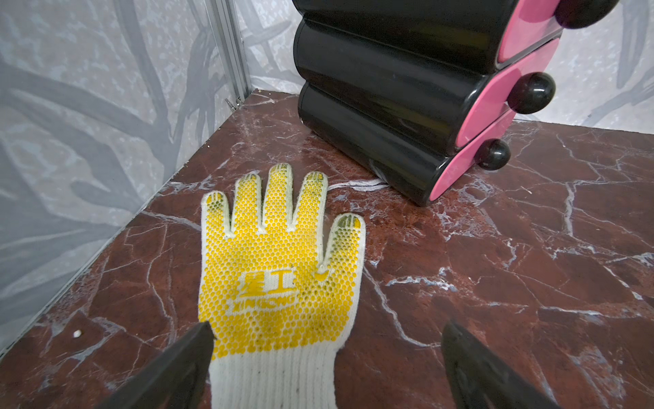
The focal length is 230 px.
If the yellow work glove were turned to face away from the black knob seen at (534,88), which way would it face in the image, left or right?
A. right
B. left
B
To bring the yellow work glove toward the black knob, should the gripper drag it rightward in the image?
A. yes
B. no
A
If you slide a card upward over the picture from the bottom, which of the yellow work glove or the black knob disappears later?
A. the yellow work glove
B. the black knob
B
